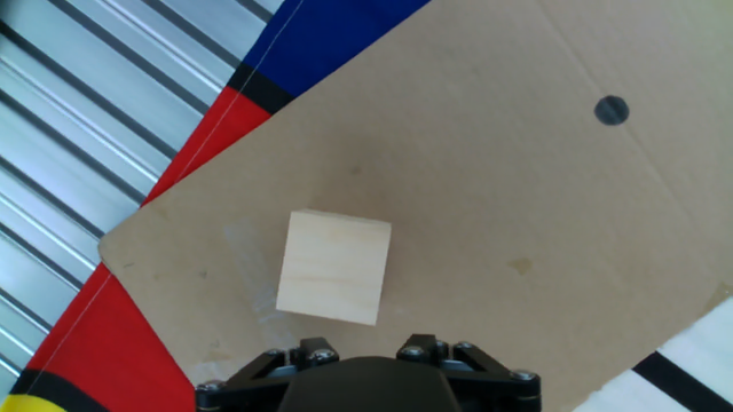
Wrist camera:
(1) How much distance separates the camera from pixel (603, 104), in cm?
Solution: roughly 35.5 cm
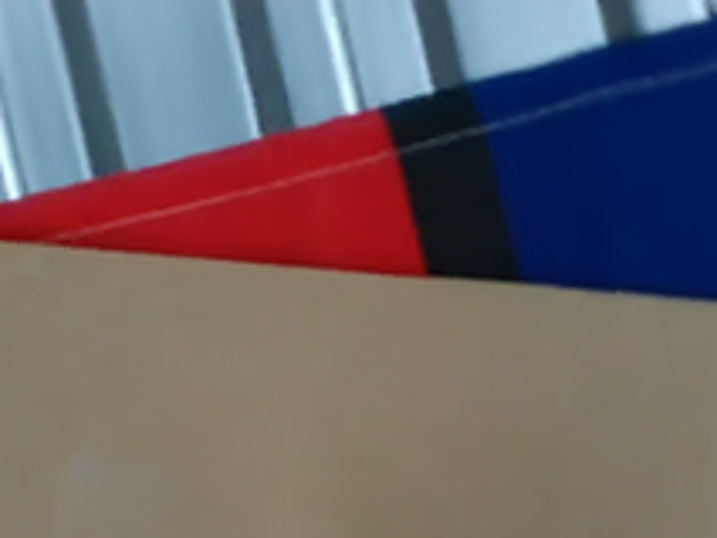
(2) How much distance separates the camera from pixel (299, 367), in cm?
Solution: roughly 33.7 cm
